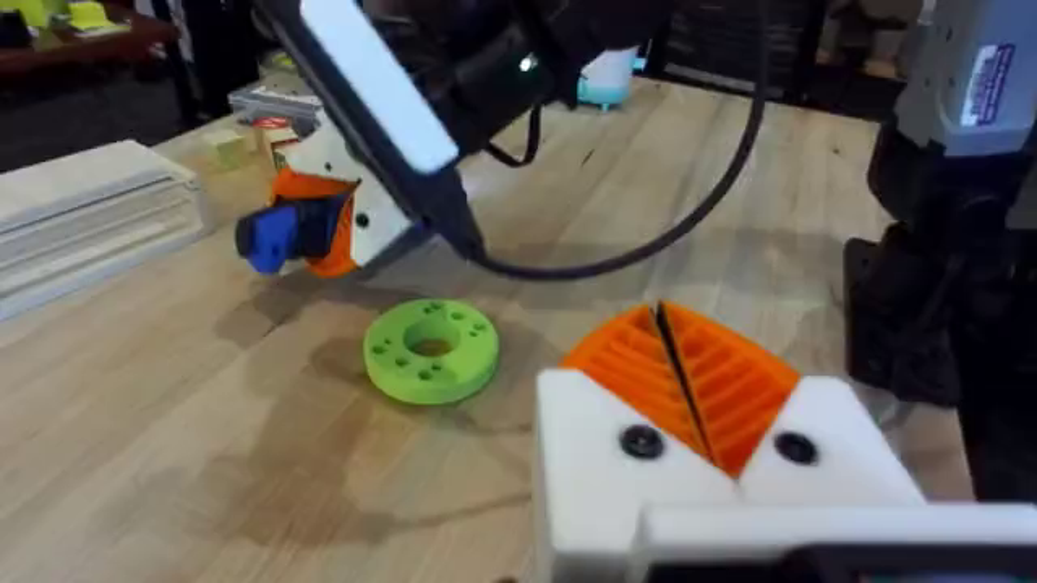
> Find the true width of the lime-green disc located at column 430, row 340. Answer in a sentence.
A gripper closing on the lime-green disc located at column 430, row 340 needs an opening of about 86 mm.
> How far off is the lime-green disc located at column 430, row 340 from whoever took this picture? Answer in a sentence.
The estimated depth of the lime-green disc located at column 430, row 340 from the camera is 411 mm.
